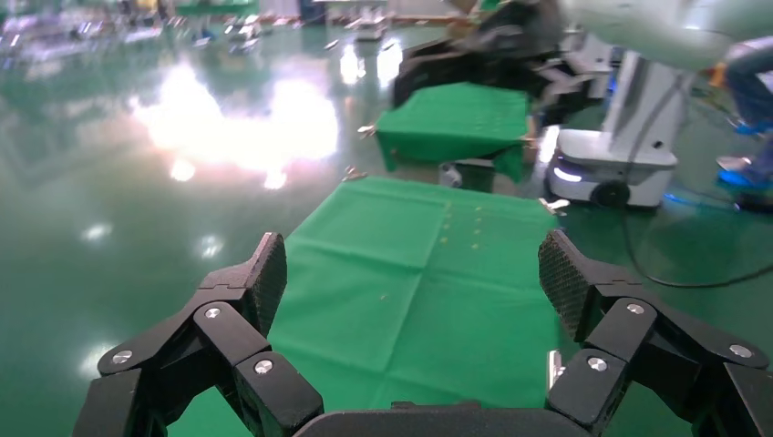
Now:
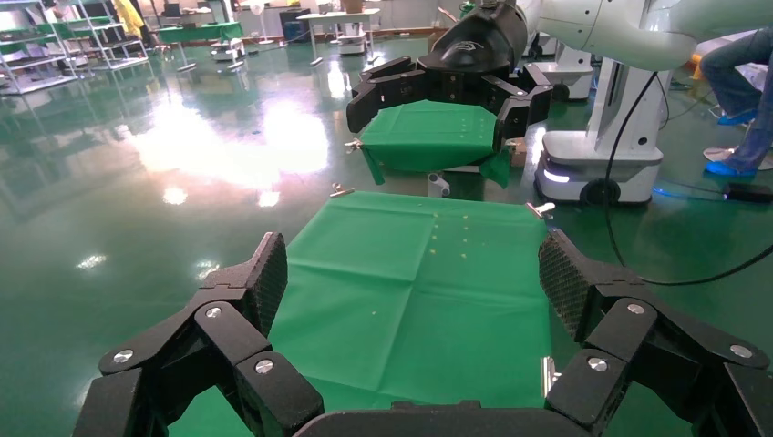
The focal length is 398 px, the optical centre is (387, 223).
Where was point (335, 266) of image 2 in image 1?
[345, 248]
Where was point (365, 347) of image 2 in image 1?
[373, 330]
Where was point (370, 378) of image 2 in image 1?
[377, 360]
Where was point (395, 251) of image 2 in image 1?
[405, 237]
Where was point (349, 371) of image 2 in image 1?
[356, 353]
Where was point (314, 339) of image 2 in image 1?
[322, 318]
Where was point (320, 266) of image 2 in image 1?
[330, 247]
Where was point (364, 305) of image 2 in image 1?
[373, 288]
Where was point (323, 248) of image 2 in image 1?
[333, 230]
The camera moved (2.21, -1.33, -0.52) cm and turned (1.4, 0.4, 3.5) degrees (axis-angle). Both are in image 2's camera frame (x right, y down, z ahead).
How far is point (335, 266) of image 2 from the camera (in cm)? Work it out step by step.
Match in image 1: (345, 248)
Lens distortion: small
With the camera's turn undone = (345, 248) rotated by (-1.4, -0.4, -3.5) degrees = (344, 260)
Parallax in x = 344 - 335 = 9 px, too small to triangulate
Depth ≈ 91.3 cm
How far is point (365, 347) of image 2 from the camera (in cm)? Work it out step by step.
Match in image 1: (373, 330)
Lens distortion: small
With the camera's turn undone = (373, 330) rotated by (-1.4, -0.4, -3.5) degrees = (377, 341)
Parallax in x = 377 - 365 = 12 px
Pixels from centre = 377 - 387 = -10 px
Depth = (focal length × move right - pixels from centre × move ahead) / parallax = (398 × 2.21 - (-10) × (-0.52)) / 12 = (879.58 - 5.2) / 12 = 874.38 / 12 = 72.9 cm
